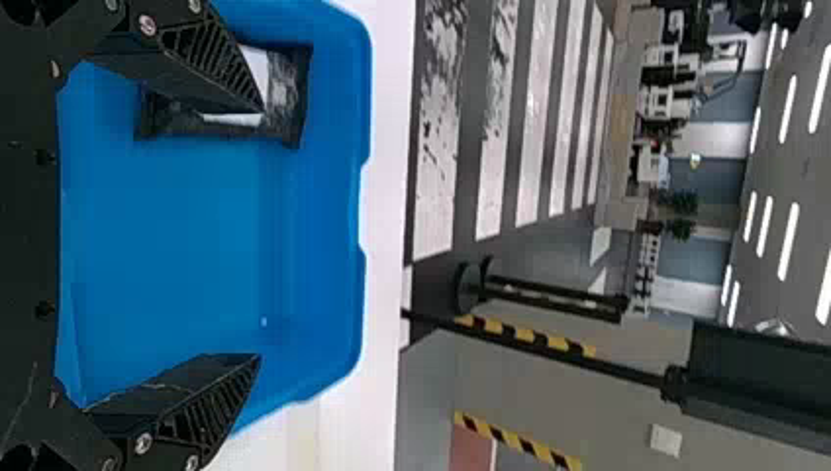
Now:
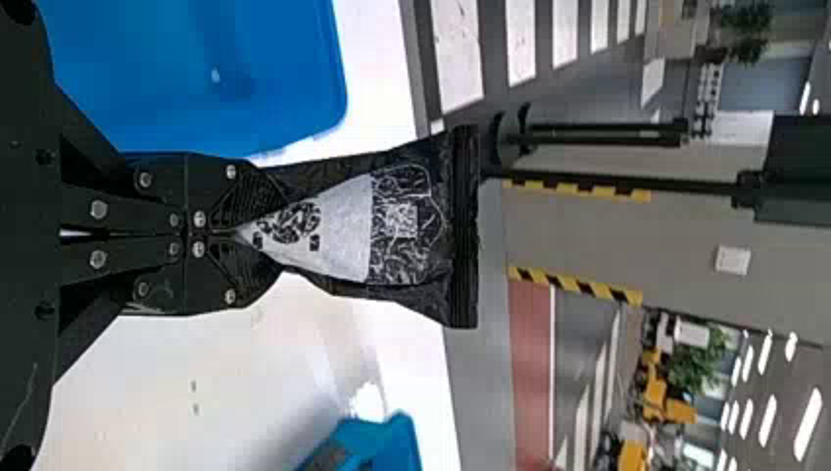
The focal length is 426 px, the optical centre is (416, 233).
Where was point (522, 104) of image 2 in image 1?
[484, 257]
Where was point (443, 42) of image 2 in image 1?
[424, 200]
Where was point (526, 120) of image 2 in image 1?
[486, 272]
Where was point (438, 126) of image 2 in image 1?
[407, 272]
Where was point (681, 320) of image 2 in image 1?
out of view
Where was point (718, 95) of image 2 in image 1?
[656, 261]
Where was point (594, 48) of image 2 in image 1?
[552, 213]
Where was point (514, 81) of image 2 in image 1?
[480, 236]
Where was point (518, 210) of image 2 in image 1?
[470, 357]
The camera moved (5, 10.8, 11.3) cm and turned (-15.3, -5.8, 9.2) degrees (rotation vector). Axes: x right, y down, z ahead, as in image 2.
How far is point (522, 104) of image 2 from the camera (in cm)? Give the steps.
Match in image 1: (484, 257)
Lens distortion: small
With the camera's turn undone = (484, 257) rotated by (15.3, 5.8, -9.2) degrees = (525, 126)
Disparity in y = 126 − 104 = 22 px
Pixels from centre = 126 − 233 = -107 px
Depth = (focal length × move down − pixels from centre × move ahead) / disparity = (426 × 10.8 − (-107) × 11.3) / 22 = (4600.8 − (-1209.1)) / 22 = 5809.9 / 22 = 264.1 cm
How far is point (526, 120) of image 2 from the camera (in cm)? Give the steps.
Match in image 1: (486, 272)
Lens distortion: small
With the camera's turn undone = (486, 272) rotated by (15.3, 5.8, -9.2) degrees = (529, 141)
Disparity in y = 141 − 120 = 21 px
Pixels from centre = 141 − 233 = -92 px
Depth = (focal length × move down − pixels from centre × move ahead) / disparity = (426 × 10.8 − (-92) × 11.3) / 21 = (4600.8 − (-1039.6)) / 21 = 5640.4 / 21 = 268.6 cm
